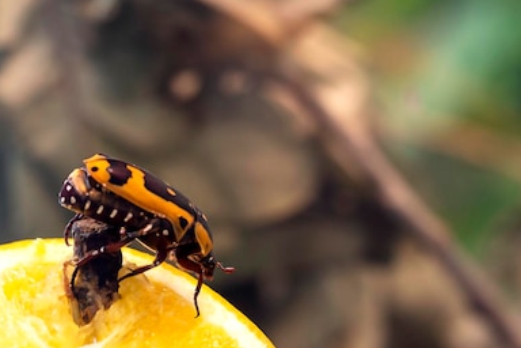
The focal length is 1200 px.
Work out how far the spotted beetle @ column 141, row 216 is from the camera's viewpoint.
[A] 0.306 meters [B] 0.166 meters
[B]
